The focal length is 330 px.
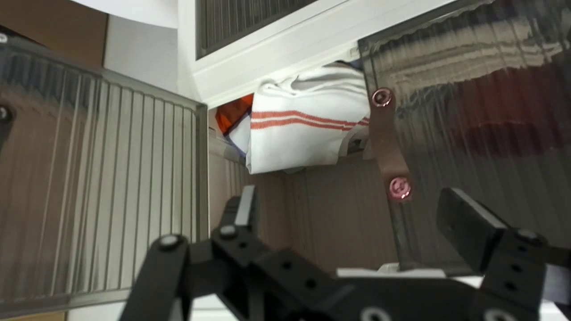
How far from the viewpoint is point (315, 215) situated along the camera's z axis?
0.565m

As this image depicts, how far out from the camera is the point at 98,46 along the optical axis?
1134mm

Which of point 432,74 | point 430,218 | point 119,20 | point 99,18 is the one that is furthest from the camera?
point 99,18

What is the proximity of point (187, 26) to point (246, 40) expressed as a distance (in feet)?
0.322

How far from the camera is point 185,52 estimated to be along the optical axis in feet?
1.283

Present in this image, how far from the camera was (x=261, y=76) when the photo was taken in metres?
0.342

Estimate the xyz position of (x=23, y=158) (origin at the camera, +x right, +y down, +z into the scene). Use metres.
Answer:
(-0.194, -0.002, 0.243)

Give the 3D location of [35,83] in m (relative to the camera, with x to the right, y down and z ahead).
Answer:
(-0.200, -0.062, 0.263)

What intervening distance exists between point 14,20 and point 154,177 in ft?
3.105

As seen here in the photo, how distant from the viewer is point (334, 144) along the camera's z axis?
470 mm

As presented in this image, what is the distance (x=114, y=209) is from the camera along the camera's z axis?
11.28 inches

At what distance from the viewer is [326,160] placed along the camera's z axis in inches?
19.21

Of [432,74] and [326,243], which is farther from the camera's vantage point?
[326,243]

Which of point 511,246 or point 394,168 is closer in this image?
point 511,246

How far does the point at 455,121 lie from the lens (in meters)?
0.258

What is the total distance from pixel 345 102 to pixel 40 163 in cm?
29.6

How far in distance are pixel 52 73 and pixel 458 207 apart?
315 mm

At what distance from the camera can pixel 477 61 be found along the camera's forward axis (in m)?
0.259

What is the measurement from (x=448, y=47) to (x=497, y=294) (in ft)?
0.800

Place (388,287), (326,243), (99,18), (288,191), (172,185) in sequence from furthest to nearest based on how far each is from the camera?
1. (99,18)
2. (288,191)
3. (326,243)
4. (172,185)
5. (388,287)

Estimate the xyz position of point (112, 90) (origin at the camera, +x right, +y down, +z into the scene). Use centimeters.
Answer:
(-16.4, -6.7, 31.1)

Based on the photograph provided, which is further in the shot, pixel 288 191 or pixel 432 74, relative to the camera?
pixel 288 191
